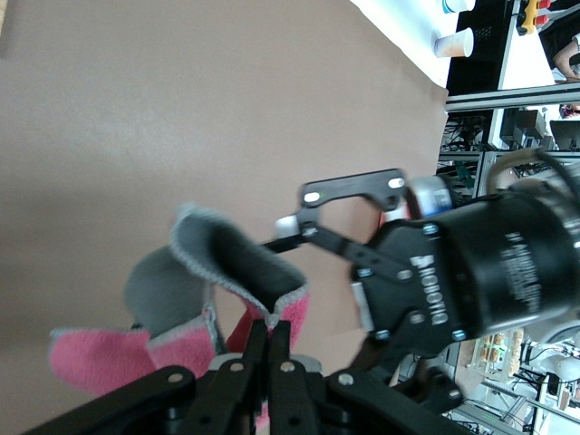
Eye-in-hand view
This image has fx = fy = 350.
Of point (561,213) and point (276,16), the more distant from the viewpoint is point (276,16).
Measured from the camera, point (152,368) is 6.6 in away.
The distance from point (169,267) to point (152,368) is 1.9 in.
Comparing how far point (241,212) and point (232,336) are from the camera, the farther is point (241,212).
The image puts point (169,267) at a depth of 7.3 in.
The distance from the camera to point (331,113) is 29.1 in.
